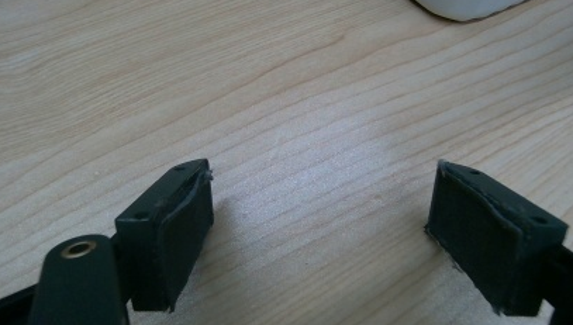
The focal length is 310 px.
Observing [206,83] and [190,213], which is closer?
[190,213]

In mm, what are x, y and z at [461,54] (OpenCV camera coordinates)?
(87, -54, 149)

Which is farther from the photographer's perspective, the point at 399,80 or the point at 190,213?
the point at 399,80

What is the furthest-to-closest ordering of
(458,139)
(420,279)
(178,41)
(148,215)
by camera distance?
(178,41) > (458,139) > (420,279) > (148,215)

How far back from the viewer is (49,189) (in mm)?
112

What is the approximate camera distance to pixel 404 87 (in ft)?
0.455

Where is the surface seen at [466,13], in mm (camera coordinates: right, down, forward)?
(91, -75, 151)

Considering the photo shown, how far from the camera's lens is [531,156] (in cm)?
12.3

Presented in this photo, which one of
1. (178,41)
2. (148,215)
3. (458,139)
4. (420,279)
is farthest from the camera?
(178,41)

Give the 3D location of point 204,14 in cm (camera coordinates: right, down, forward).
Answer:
(-4.2, -7.6, 15.8)

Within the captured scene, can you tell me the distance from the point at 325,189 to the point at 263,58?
7.1cm

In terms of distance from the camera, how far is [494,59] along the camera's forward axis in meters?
0.148

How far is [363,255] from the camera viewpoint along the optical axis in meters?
0.105

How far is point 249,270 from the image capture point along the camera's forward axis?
102 millimetres

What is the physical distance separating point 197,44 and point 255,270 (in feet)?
0.358

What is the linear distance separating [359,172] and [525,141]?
0.074 metres

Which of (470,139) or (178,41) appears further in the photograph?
(178,41)

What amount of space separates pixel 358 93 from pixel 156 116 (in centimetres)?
8.8

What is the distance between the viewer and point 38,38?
14.8 cm

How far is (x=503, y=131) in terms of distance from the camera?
0.129 meters

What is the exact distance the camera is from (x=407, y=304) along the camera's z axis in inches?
3.88

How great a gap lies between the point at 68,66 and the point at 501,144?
19.4 cm

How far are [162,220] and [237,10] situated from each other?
0.435ft
